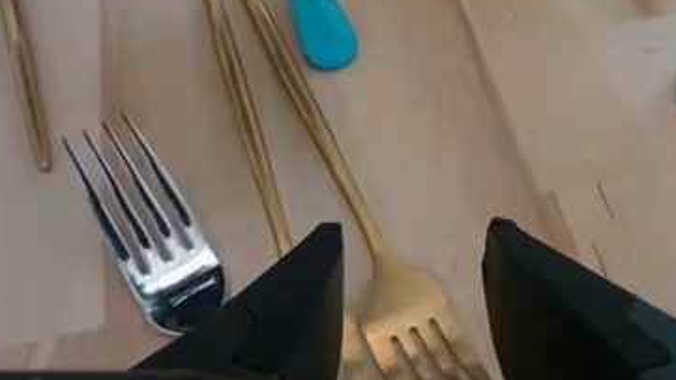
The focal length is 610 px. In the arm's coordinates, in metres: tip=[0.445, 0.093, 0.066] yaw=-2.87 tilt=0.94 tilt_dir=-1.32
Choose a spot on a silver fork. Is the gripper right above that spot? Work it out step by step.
Silver fork: pixel (169, 264)
Where the gripper would land: (394, 348)
Gap right in the picture: about -0.066 m
Gap up in the picture: about 0.023 m
Picture right, in the arm's axes = (cos(yaw), sin(yaw)) = (cos(-2.87), sin(-2.87)) = (-0.963, -0.268)
Picture up, in the arm's axes = (-sin(yaw), cos(yaw)) = (0.268, -0.963)
Move = gap right * picture right + gap up * picture up = -0.066 * (-0.963, -0.268) + 0.023 * (0.268, -0.963) = (0.070, -0.004) m
Goal = tip + move = (0.445, 0.093) + (0.070, -0.004) = (0.515, 0.089) m
Length of the move = sqrt(0.070^2 + (-0.004)^2) = 0.070 m
Lined up (within 0.02 m)? 0.070 >= 0.02, so no
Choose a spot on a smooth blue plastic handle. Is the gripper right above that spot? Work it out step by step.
Smooth blue plastic handle: pixel (326, 36)
Where the gripper would land: (394, 348)
Gap right in the picture: about -0.023 m
Gap up in the picture: about 0.111 m
Picture right, in the arm's axes = (cos(yaw), sin(yaw)) = (cos(-2.87), sin(-2.87)) = (-0.963, -0.268)
Picture up, in the arm's axes = (-sin(yaw), cos(yaw)) = (0.268, -0.963)
Move = gap right * picture right + gap up * picture up = -0.023 * (-0.963, -0.268) + 0.111 * (0.268, -0.963) = (0.052, -0.101) m
Goal = tip + move = (0.445, 0.093) + (0.052, -0.101) = (0.497, -0.008) m
Length of the move = sqrt(0.052^2 + (-0.101)^2) = 0.114 m
Lined up (within 0.02 m)? 0.114 >= 0.02, so no
